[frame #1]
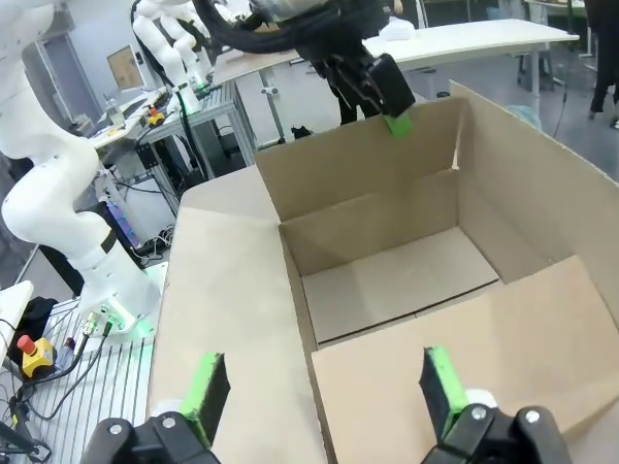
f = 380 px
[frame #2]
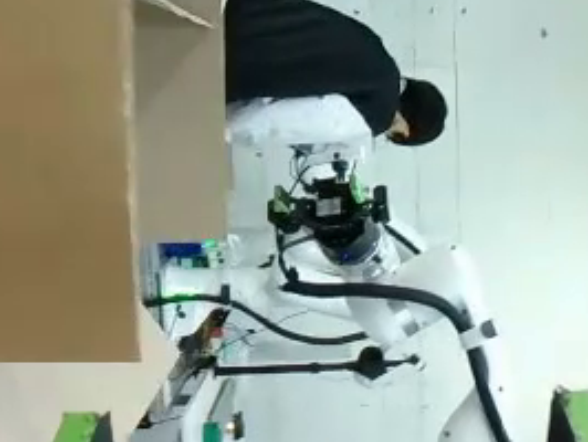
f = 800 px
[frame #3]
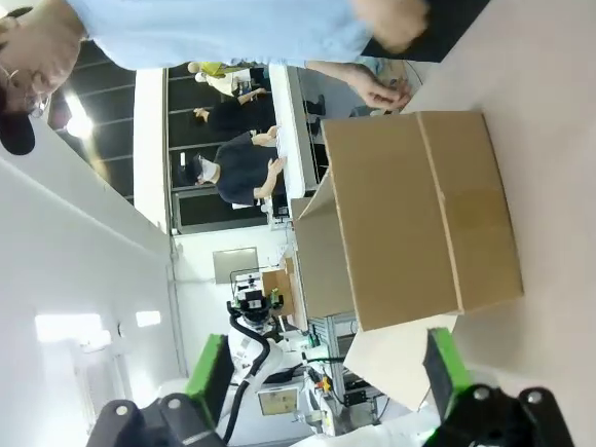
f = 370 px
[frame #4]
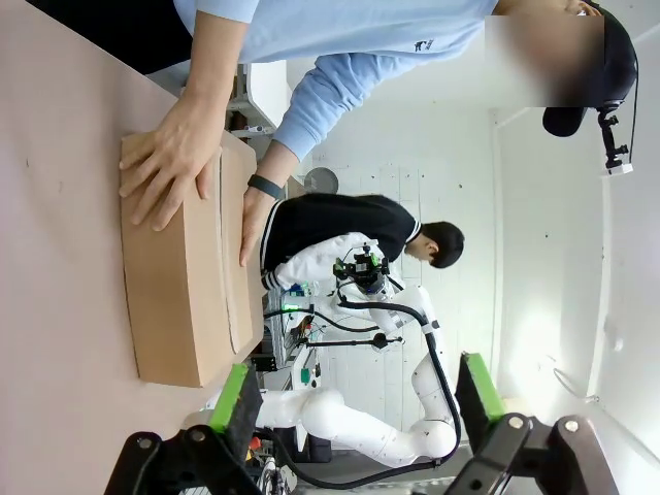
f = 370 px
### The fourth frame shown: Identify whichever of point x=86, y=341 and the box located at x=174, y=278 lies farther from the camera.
Measured from the camera, the farther of point x=86, y=341 and the box located at x=174, y=278 is the box located at x=174, y=278.

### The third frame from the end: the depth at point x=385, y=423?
From the look of it, point x=385, y=423 is 324.1 centimetres from the camera.

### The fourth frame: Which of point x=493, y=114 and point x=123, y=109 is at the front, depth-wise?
Comparing point x=493, y=114 and point x=123, y=109, the smaller distance from the camera belongs to point x=123, y=109.

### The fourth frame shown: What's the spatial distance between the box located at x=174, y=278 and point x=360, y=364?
distance from the box located at x=174, y=278 to point x=360, y=364 is roughly 293.9 centimetres

